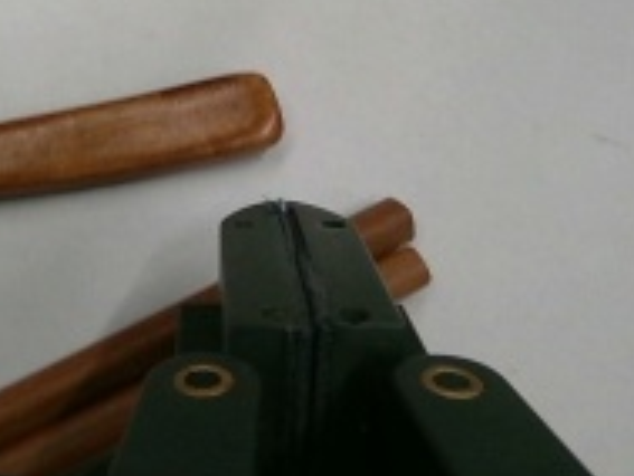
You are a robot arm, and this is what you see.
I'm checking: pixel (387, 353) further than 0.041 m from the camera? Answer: Yes
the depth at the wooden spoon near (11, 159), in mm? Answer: Depth: 113 mm.
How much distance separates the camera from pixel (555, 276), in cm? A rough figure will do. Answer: It's 14 cm away.
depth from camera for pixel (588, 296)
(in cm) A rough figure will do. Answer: 14 cm from the camera.
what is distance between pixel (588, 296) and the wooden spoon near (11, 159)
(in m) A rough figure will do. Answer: Around 0.10 m, point to point.
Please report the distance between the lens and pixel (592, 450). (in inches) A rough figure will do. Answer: Close to 5 in.
